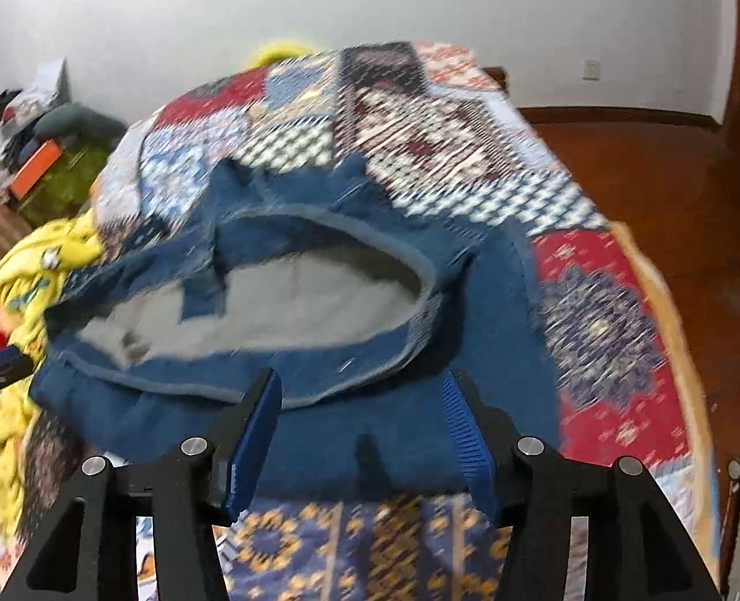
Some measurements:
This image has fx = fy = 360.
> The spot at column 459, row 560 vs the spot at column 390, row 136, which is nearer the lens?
The spot at column 459, row 560
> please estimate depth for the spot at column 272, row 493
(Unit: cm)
19.2cm
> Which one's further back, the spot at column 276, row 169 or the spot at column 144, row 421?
The spot at column 276, row 169
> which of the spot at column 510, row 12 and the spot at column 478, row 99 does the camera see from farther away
The spot at column 510, row 12
